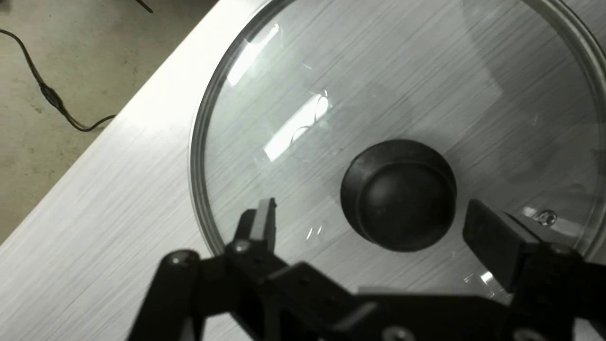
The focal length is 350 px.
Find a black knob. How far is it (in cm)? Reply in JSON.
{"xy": [398, 186], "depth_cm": 16.4}
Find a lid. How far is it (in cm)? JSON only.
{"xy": [447, 77], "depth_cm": 19.9}
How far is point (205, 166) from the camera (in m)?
0.227
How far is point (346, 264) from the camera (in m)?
0.238
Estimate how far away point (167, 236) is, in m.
0.244
